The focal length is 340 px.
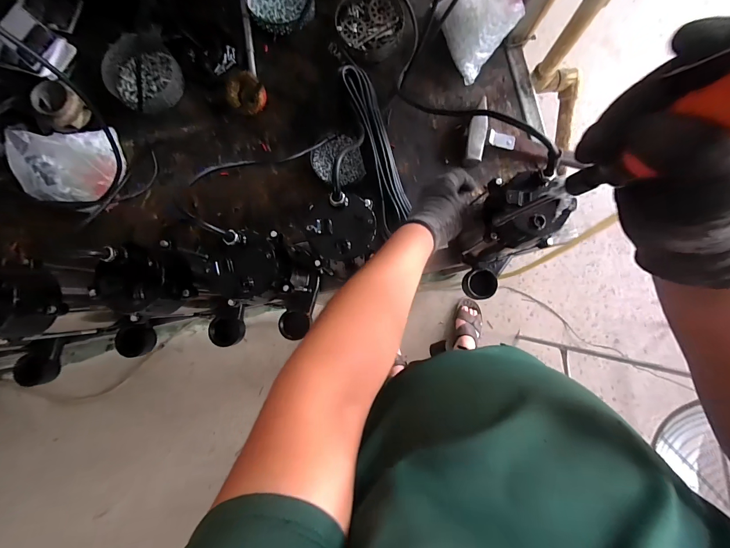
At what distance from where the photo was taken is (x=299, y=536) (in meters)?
0.19

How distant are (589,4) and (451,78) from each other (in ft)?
0.76

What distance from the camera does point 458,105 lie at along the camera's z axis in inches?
26.72

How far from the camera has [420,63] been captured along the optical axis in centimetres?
66.4

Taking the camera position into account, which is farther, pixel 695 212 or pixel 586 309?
pixel 586 309

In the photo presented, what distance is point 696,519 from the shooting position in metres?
0.24

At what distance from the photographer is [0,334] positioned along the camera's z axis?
1.344 feet

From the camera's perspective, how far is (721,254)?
0.22 metres

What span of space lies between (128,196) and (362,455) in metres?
0.63

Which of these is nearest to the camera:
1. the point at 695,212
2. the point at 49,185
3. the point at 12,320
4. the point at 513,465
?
the point at 695,212

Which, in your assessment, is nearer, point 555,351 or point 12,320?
point 12,320

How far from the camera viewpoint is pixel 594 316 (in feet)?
4.63

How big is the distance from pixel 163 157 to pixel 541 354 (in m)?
1.49

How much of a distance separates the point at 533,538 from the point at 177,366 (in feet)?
4.64

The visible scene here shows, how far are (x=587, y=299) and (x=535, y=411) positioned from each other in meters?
1.37

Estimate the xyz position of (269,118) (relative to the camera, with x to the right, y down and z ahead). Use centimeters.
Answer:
(-18.9, -30.7, 66.8)

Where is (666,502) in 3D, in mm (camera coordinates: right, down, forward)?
(210, 158, 235)

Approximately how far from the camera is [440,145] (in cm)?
66.1

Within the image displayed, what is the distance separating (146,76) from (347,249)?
0.59 meters

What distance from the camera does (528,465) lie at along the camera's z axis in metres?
0.25

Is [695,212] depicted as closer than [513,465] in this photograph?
Yes

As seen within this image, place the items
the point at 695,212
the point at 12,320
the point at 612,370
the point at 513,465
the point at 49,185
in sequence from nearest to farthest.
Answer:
the point at 695,212 → the point at 513,465 → the point at 12,320 → the point at 49,185 → the point at 612,370

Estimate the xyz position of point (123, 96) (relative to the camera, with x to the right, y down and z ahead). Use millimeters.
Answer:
(-465, -340, 650)
